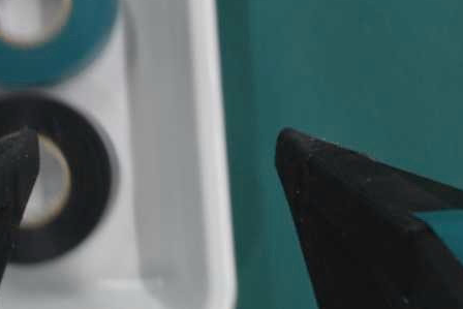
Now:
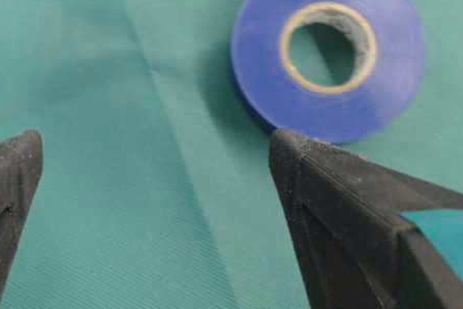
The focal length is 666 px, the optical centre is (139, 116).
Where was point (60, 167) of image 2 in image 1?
out of view
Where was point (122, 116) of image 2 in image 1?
out of view
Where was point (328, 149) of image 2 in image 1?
on the gripper
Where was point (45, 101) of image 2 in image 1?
out of view
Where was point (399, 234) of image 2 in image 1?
on the gripper
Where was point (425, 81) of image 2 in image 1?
out of view
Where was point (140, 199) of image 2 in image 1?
out of view
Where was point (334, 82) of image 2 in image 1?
out of view
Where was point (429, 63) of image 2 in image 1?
out of view
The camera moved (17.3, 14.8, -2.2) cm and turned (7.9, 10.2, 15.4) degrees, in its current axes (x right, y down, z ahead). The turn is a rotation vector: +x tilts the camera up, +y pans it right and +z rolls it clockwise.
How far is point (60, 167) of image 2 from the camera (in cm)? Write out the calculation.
Same point in image 1: out of view, so can't triangulate
Depth by eye ~ 27.4 cm
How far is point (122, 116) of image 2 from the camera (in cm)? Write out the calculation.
Same point in image 1: out of view, so can't triangulate
Depth by eye ~ 27.8 cm
